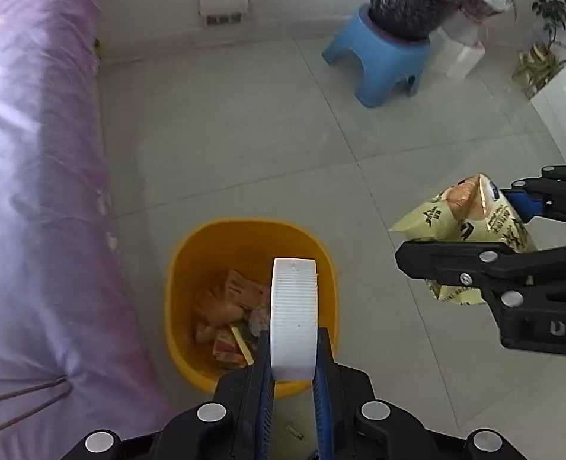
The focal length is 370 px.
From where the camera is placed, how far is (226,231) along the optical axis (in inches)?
18.73

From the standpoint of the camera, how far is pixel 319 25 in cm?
112.1

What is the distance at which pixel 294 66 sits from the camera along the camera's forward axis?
108.1 centimetres

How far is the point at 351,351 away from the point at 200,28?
100.5cm

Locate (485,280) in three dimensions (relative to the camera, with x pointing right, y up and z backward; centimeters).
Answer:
(7.4, -1.8, -11.9)

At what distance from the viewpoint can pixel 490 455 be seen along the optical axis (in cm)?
5.3

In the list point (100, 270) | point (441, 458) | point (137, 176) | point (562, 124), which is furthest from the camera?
point (562, 124)

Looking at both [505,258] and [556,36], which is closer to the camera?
[505,258]

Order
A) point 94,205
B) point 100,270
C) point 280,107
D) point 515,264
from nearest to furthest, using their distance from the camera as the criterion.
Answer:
point 515,264
point 100,270
point 94,205
point 280,107

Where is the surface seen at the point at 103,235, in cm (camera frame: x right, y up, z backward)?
(-21.5, -0.4, -39.9)

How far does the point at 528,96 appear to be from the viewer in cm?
134.1

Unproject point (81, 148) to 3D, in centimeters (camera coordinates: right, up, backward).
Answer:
(-25.3, 10.5, -40.1)

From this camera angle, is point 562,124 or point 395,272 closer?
point 395,272

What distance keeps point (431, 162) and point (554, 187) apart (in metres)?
0.973

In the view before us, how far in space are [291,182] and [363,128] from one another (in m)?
0.302

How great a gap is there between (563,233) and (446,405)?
83.1cm

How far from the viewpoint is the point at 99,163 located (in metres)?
0.449

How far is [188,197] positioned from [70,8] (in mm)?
522

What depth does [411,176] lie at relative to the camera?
100.6 cm

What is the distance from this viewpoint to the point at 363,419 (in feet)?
0.233

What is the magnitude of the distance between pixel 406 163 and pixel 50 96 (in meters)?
0.925

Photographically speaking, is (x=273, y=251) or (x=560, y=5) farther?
(x=560, y=5)

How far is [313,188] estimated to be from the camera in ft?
3.050
